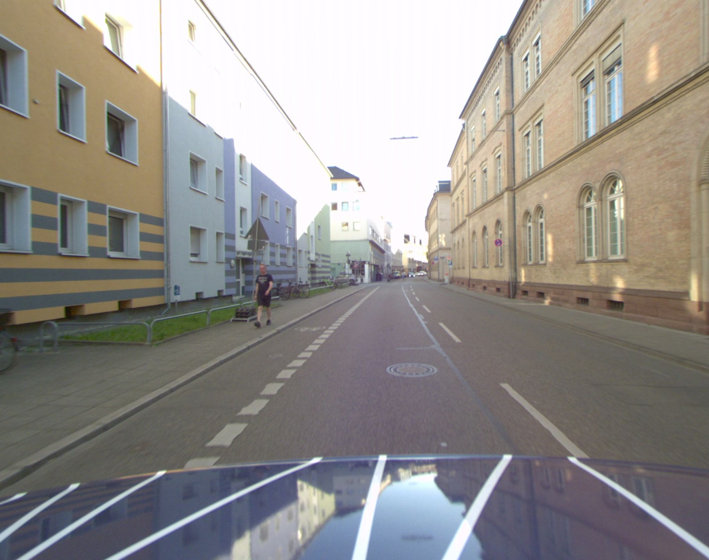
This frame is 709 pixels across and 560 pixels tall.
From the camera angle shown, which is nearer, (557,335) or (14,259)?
(14,259)

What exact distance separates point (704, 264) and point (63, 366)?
42.4ft

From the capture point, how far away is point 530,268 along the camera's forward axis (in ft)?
56.9

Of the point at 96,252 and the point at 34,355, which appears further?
the point at 96,252

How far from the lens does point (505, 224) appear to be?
20.0 meters

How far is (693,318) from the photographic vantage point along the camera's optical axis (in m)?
7.85

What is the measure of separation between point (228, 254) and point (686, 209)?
53.4 feet

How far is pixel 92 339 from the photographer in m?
9.11

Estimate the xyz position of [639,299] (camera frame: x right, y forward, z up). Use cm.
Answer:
(796, 961, -55)

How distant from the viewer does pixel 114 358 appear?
24.3 ft

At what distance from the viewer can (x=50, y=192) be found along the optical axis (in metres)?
8.60

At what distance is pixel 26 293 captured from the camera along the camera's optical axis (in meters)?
8.06

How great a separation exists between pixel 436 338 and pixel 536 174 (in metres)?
11.7

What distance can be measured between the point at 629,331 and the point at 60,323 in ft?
43.8

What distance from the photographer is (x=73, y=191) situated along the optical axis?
919 cm

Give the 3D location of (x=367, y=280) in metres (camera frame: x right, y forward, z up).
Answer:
(2.36, 54.54, -0.02)

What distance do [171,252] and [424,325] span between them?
889 centimetres

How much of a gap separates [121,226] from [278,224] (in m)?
12.8

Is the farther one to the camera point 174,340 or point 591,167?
point 591,167

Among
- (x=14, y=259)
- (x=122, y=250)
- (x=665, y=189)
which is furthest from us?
(x=122, y=250)

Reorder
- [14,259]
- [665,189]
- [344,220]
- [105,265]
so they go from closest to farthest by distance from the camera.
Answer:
[14,259]
[665,189]
[105,265]
[344,220]

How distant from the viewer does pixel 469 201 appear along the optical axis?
28059mm

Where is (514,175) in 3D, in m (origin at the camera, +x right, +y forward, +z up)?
(8.61, 18.86, 5.56)
